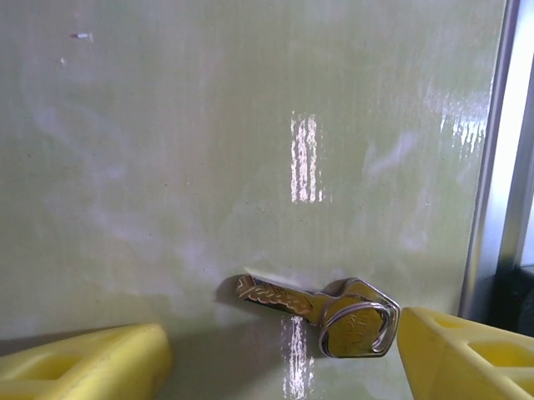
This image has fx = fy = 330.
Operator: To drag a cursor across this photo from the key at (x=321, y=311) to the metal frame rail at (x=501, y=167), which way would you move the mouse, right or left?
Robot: Right.
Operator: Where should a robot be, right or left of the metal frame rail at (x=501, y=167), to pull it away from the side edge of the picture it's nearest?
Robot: Left.
